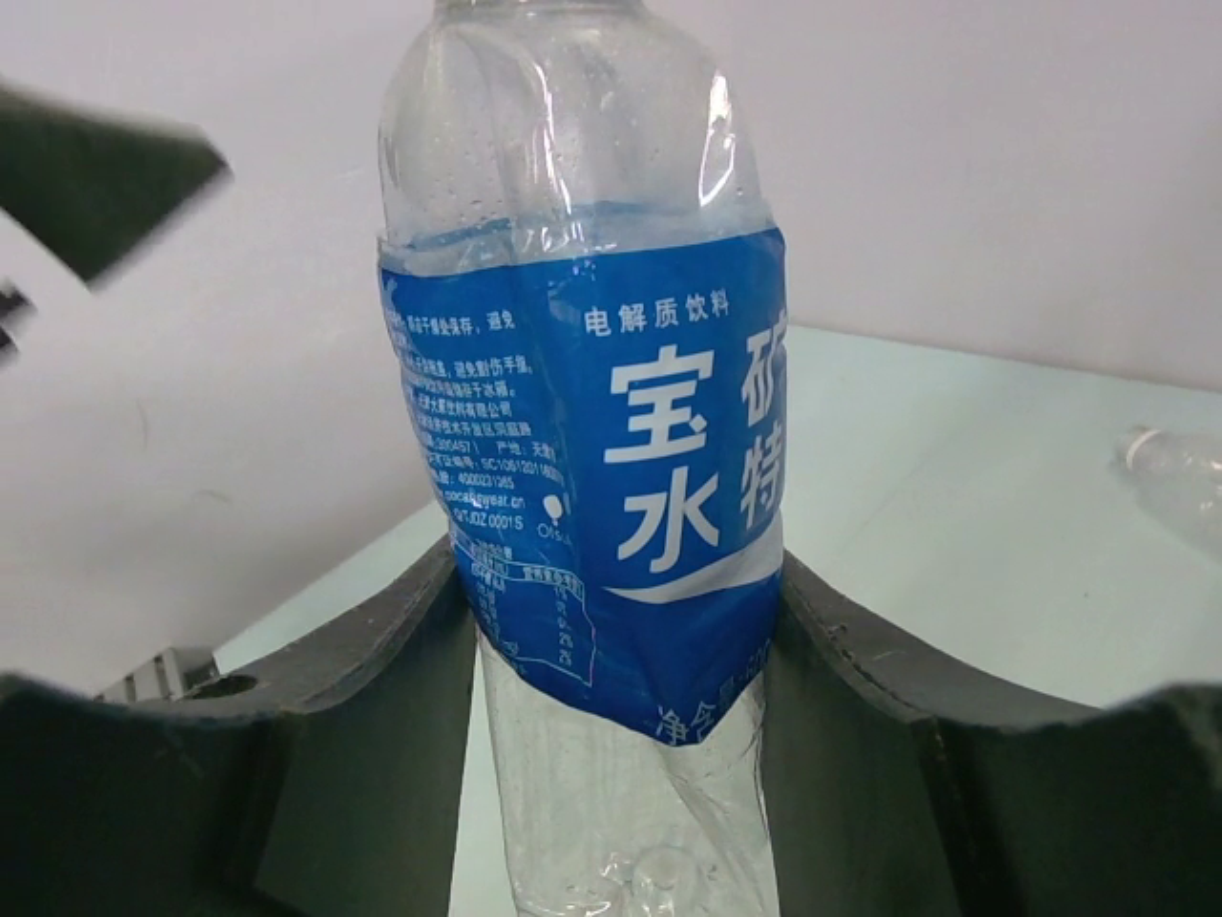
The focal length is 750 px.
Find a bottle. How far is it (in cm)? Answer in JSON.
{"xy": [583, 272], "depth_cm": 8.1}
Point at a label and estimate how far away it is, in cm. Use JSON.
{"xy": [596, 400], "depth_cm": 8.5}
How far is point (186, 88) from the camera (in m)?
0.645
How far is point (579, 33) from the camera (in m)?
0.085
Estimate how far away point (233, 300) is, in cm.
71.3
